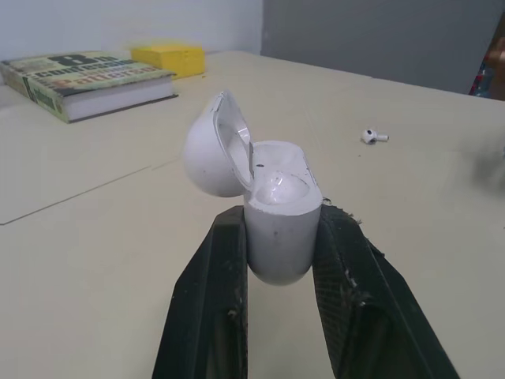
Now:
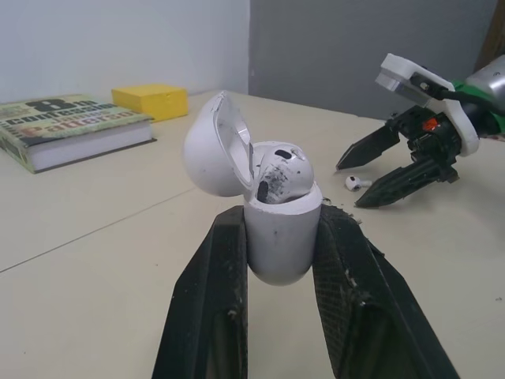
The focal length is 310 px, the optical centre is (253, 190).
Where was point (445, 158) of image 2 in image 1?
moved
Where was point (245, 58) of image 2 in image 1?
[259, 17]
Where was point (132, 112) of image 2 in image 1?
[154, 68]
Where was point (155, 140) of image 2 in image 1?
[177, 95]
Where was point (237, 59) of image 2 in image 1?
[252, 18]
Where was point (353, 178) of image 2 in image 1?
[369, 132]
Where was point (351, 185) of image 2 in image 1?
[368, 138]
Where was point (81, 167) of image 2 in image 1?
[111, 119]
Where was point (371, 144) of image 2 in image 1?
moved
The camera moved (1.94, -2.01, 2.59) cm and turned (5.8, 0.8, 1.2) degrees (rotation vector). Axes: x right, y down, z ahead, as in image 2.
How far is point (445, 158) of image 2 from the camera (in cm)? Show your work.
In image 1: it moved, so can't triangulate
Depth by eye: about 26.8 cm
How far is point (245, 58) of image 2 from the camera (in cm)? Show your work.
In image 1: (259, 17)
Lens distortion: small
Without the rotation = (259, 17) rotated by (-5.8, -0.8, -1.2) degrees = (251, 56)
Parallax in x = 251 - 245 = 6 px, too small to triangulate
Depth by eye: about 91.8 cm
